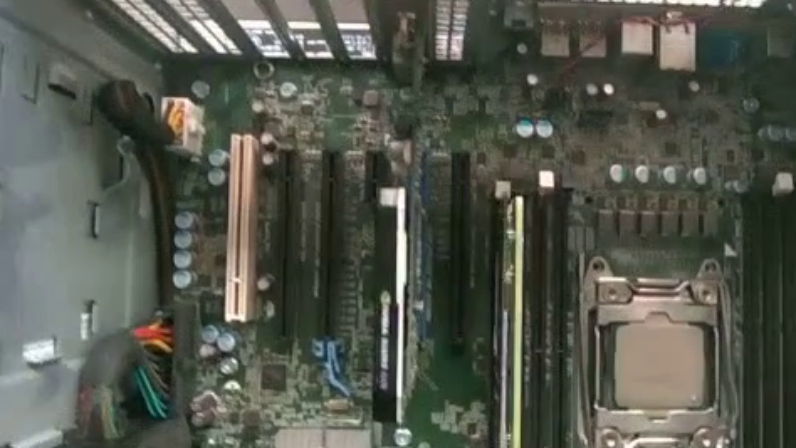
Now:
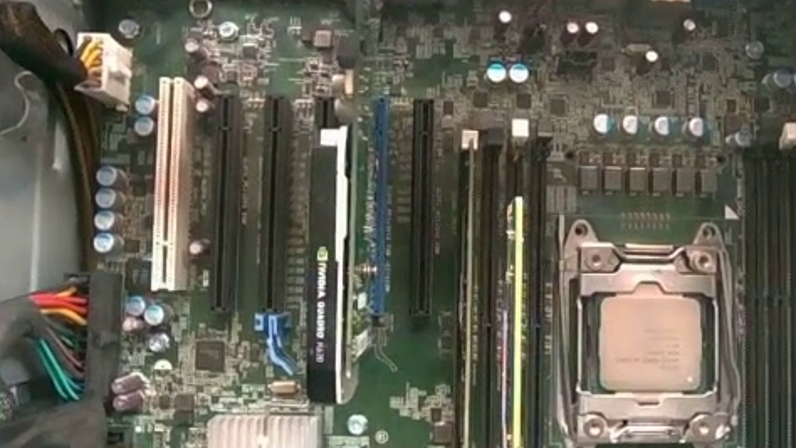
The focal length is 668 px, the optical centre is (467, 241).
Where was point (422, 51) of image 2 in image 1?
[458, 108]
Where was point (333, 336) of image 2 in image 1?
[395, 367]
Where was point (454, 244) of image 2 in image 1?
[487, 278]
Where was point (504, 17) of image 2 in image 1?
[531, 79]
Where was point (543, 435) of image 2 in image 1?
[565, 446]
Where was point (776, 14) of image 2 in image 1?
[771, 73]
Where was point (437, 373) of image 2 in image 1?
[472, 392]
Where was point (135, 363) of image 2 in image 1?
[208, 383]
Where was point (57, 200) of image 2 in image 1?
[142, 242]
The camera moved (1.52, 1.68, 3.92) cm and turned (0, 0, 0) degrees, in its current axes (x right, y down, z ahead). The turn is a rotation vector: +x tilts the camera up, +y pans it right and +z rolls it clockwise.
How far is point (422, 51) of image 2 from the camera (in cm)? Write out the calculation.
In image 1: (458, 108)
Lens distortion: small
Without the rotation = (458, 108) rotated by (0, 0, 0) degrees = (458, 108)
Parallax in y = 108 - 51 = 57 px
Pixels from centre = 108 - 241 = -133 px
Depth = (focal length · move down - pixels from centre · move ahead) / parallax = (668 · 1.68 - (-133) · 3.92) / 57 = (1122.24 - (-521.36)) / 57 = 1643.6 / 57 = 28.8 cm
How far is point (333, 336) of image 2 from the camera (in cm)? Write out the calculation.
In image 1: (395, 367)
Lens distortion: small
Without the rotation = (395, 367) rotated by (0, 0, 0) degrees = (395, 367)
Parallax in x = 395 - 333 = 62 px
Pixels from centre = 395 - 467 = -72 px
Depth = (focal length · move right - pixels from centre · move ahead) / parallax = (668 · 1.52 - (-72) · 3.92) / 62 = (1015.36 - (-282.24)) / 62 = 1297.6 / 62 = 20.9 cm
